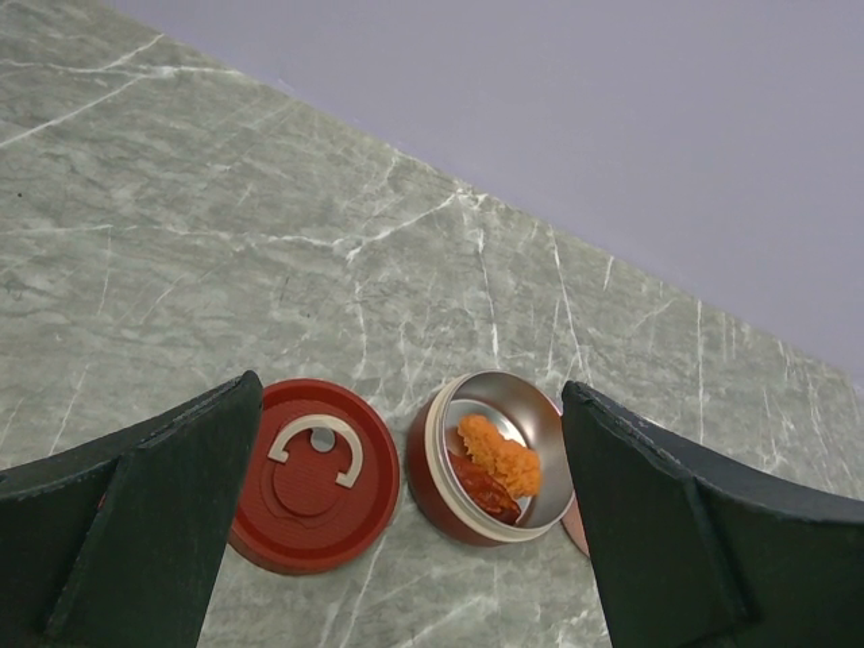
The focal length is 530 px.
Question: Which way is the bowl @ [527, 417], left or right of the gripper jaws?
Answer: Should be right.

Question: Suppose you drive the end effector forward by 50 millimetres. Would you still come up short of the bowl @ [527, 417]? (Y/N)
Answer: Y

